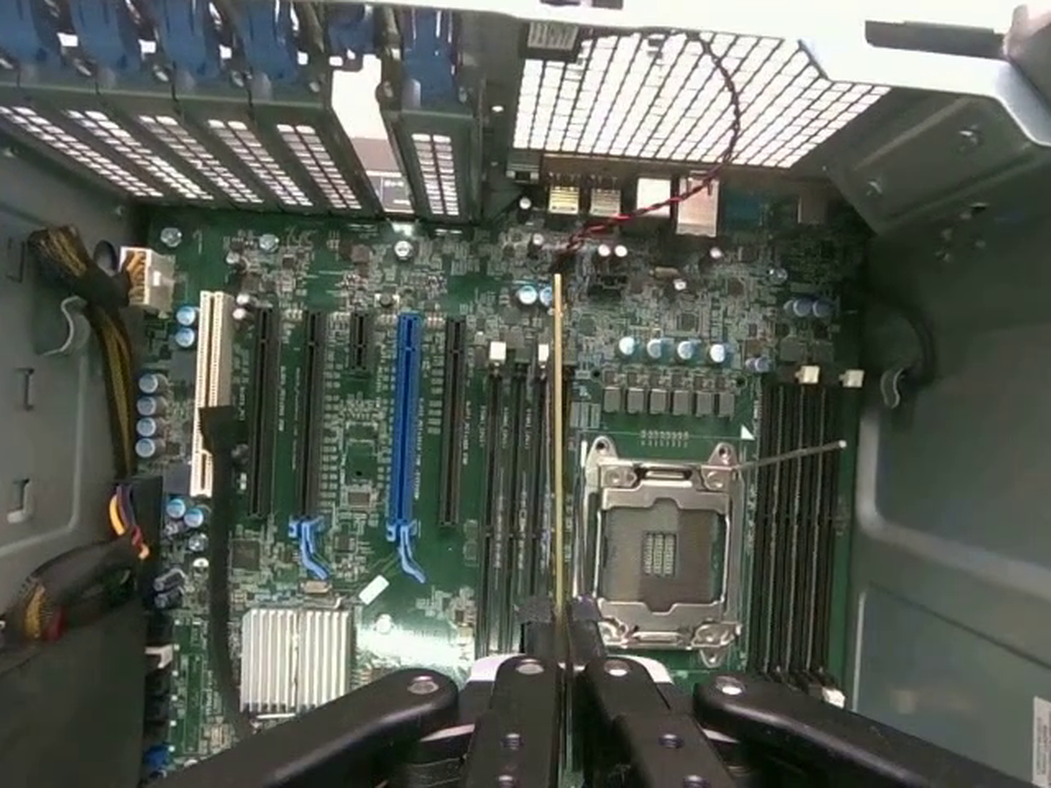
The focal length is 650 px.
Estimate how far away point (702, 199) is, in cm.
26.7
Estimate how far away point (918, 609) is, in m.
0.259
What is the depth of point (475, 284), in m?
0.290
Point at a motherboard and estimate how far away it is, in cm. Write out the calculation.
Pixel: (378, 353)
Edge pixels: (164, 487), (850, 462)
Size in pixels = √((850 − 164)² + (487 − 462)²) = 686 px
Physical size ≈ 30.9 cm
Depth = focal length × physical size / size in pixels = 650 × 30.9 / 686 = 29.3 cm
